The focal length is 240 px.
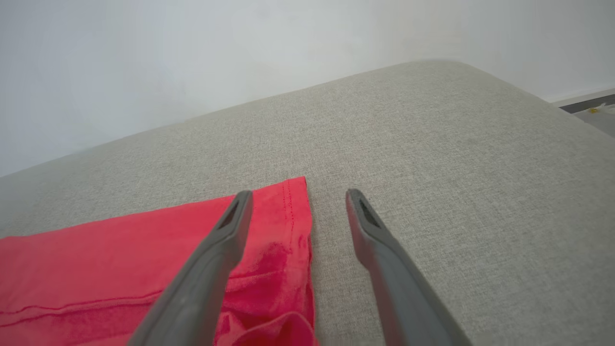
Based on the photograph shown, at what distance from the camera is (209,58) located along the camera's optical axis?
18.91 inches

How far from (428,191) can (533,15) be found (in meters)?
0.650

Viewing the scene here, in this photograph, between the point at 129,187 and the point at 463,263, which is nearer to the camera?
the point at 463,263

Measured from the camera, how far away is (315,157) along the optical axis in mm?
217

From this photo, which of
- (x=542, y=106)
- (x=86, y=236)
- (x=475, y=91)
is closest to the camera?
(x=86, y=236)

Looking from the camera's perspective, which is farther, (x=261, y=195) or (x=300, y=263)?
(x=261, y=195)

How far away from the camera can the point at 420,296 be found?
0.202ft

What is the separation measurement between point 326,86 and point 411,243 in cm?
28.6

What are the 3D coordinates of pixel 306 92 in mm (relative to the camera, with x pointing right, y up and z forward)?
(-2, 145, 347)

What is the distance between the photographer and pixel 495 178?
0.167 metres

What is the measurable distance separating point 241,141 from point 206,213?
10.5 cm

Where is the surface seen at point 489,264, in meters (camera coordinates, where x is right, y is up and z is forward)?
(0.101, -0.041, 0.128)

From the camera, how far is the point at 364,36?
0.487 meters

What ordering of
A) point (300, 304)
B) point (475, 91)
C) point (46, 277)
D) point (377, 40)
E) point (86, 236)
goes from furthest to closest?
point (377, 40) → point (475, 91) → point (86, 236) → point (46, 277) → point (300, 304)

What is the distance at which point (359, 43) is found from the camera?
0.494 metres

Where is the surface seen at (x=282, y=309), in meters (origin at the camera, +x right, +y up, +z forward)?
(-0.014, -0.063, 0.125)

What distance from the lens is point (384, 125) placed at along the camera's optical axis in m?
0.236

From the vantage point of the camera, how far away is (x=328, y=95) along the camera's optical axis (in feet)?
1.054

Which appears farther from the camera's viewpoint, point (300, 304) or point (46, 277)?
point (46, 277)

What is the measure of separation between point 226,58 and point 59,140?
46.5cm

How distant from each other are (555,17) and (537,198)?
0.665 meters

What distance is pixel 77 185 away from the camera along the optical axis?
0.896 feet

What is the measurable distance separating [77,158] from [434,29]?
27.69 inches
